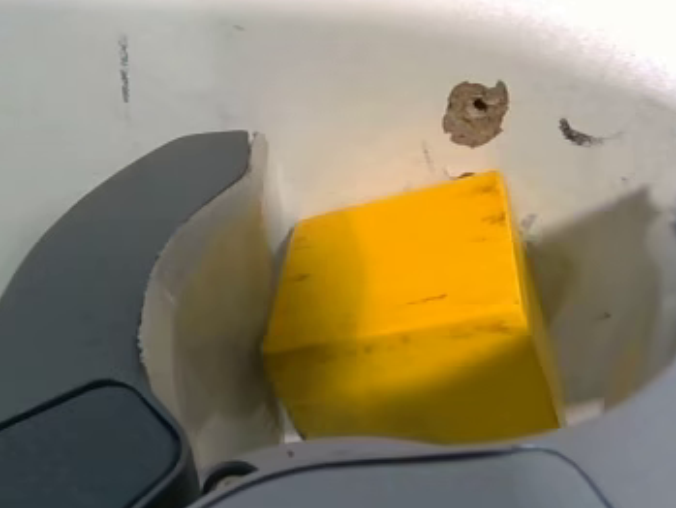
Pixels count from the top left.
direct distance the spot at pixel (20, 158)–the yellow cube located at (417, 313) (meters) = 0.088
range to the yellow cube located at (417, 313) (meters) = 0.115
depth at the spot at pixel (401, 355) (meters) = 0.114
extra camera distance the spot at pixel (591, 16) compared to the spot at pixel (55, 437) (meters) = 0.053
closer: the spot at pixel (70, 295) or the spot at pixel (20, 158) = spot at pixel (70, 295)
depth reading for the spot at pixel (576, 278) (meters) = 0.148
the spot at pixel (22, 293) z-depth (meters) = 0.085
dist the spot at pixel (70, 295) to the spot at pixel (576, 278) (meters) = 0.099
